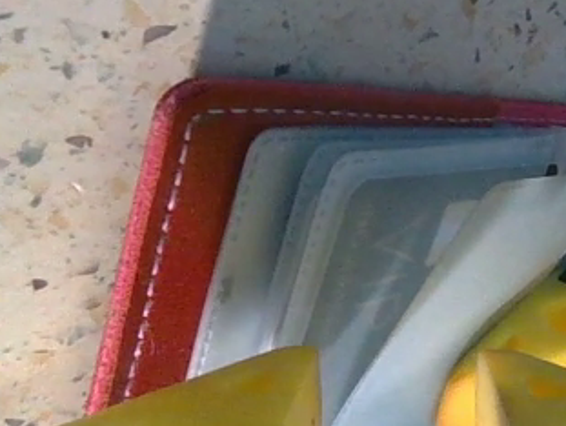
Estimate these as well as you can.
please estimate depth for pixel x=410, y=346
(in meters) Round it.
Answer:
About 0.12 m
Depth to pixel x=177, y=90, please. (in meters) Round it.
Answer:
About 0.08 m
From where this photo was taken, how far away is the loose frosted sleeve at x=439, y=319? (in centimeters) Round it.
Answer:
About 12 cm
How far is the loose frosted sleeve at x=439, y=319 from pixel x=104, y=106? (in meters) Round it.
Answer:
About 0.07 m
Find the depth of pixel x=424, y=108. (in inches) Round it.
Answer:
About 4 in
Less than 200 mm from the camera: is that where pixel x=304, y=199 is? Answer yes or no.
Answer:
Yes
